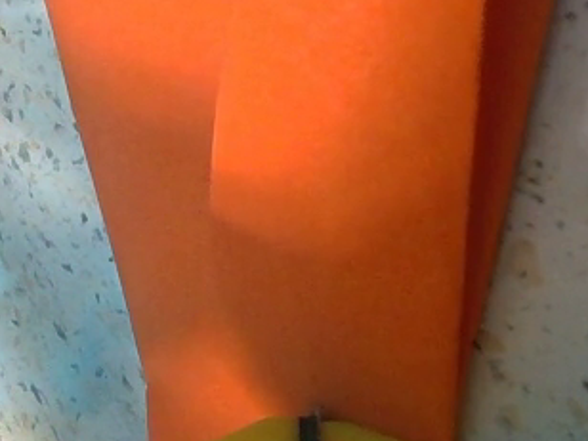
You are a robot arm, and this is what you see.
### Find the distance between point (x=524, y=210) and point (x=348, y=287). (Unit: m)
Roughly 0.022 m

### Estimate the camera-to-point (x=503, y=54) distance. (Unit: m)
Roughly 0.060 m

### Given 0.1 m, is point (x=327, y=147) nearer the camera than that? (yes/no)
Yes

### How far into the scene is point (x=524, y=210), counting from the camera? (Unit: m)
Roughly 0.065 m

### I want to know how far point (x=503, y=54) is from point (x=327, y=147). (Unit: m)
Roughly 0.020 m

